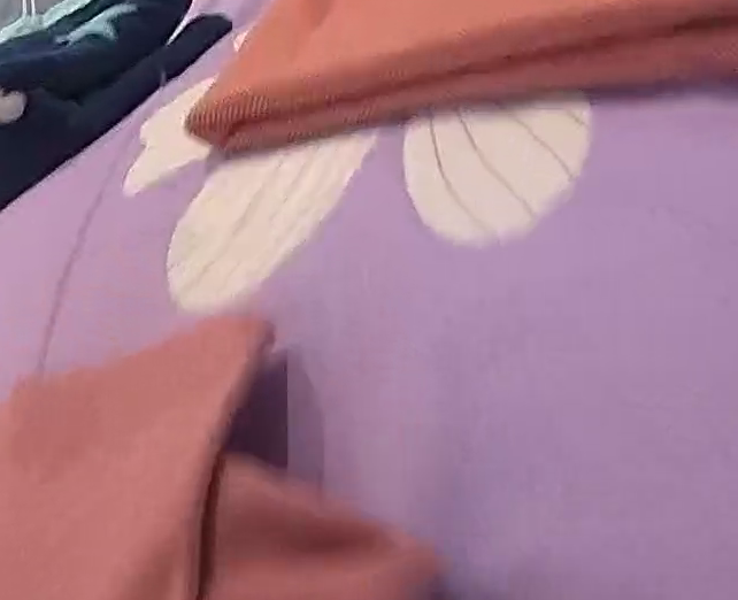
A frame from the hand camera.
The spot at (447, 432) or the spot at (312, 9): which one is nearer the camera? The spot at (447, 432)
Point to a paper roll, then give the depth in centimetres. This photo doesn't show any paper roll.
